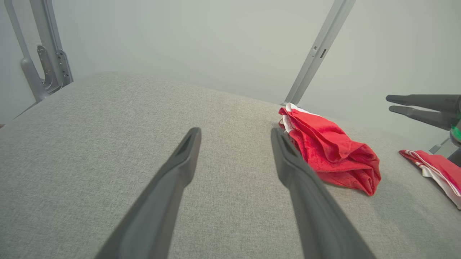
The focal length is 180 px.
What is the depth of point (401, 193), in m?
0.33
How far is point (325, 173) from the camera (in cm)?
28.7
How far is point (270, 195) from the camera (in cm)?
25.2
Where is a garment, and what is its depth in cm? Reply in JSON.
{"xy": [331, 151], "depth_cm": 27.5}
